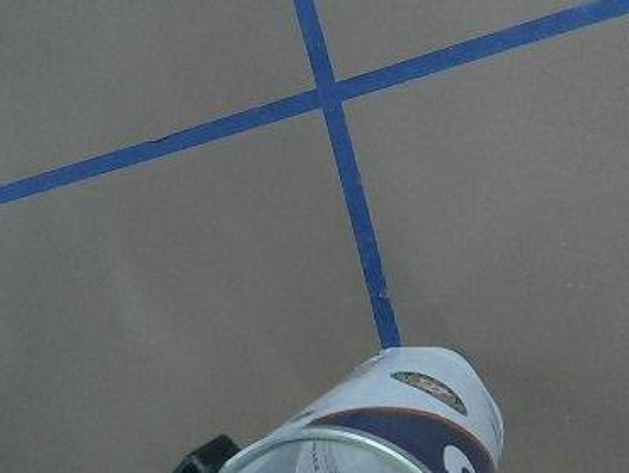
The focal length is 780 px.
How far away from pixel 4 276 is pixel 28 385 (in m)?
0.06

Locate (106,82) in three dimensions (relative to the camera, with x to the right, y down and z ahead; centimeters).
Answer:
(-11.3, -8.4, 42.1)

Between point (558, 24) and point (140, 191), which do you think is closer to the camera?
point (558, 24)

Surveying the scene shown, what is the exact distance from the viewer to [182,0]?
409 millimetres

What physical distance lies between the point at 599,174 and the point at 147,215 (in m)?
0.23

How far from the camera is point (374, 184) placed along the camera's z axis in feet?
1.28

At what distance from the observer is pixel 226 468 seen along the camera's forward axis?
0.731 ft

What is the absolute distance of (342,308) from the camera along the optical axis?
0.40 m

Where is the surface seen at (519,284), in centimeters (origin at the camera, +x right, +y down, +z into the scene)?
(9.6, 2.3, 37.5)

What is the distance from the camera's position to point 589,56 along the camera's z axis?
36.4cm

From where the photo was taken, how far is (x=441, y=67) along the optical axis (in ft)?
1.25

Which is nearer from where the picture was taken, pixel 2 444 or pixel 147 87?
pixel 147 87

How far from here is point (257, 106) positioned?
1.320 ft

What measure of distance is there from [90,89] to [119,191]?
2.30 inches

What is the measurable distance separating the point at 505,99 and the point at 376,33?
7.0 cm

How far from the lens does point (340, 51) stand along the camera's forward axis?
1.282ft

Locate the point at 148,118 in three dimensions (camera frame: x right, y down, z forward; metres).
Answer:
(-0.089, -0.063, 0.417)

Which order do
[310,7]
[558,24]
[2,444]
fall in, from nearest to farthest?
[558,24] → [310,7] → [2,444]

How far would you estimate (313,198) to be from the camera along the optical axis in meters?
0.40

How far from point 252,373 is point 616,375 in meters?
0.17

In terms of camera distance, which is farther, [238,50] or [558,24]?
[238,50]

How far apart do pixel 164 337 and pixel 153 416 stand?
0.04m

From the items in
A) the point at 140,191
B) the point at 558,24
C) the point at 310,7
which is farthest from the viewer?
the point at 140,191
